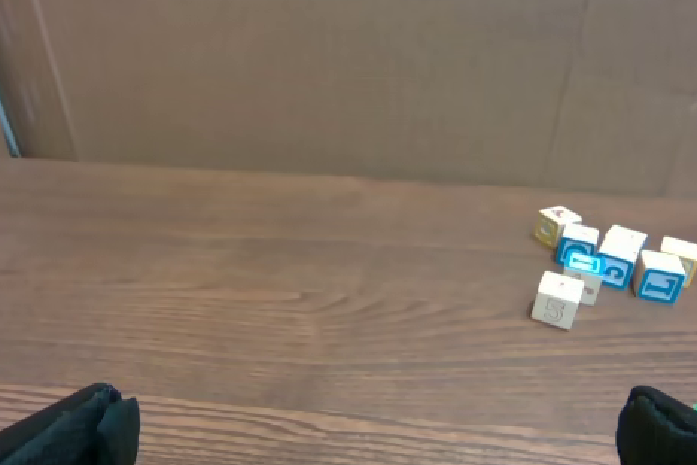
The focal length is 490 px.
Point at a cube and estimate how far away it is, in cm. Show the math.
Location: (559, 286)
Edges: (549, 324), (565, 276)
Apparent span = sqrt((565 - 549)**2 + (324 - 276)**2) = 51 px
Real span ~ 3.8 cm
Distance from the camera = focal length * real span / apparent span = 490 * 3.8 / 51 = 36.5 cm
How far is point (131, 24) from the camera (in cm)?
57.7
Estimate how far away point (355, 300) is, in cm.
39.2
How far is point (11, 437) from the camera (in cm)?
7.3
